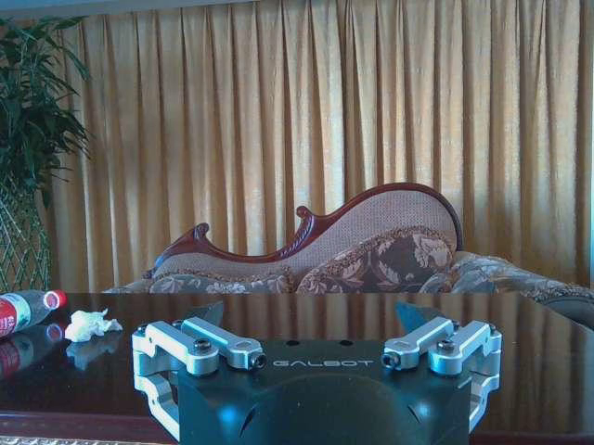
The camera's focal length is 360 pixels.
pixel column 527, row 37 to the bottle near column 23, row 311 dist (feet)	9.5
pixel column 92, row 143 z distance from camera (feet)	8.6
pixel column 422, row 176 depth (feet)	8.0
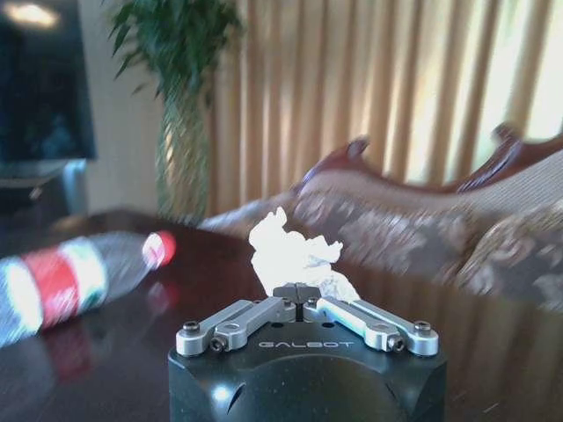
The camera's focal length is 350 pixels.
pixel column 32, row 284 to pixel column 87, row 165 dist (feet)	7.9
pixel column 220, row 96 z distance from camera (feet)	8.5
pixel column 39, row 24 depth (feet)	6.0
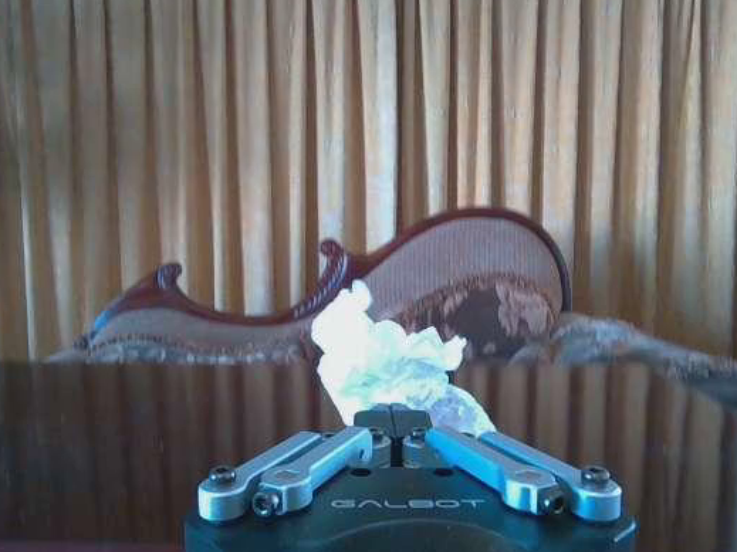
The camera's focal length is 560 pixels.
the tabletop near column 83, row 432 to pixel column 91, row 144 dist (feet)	7.6
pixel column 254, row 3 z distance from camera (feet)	7.9
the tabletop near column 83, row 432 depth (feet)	1.5
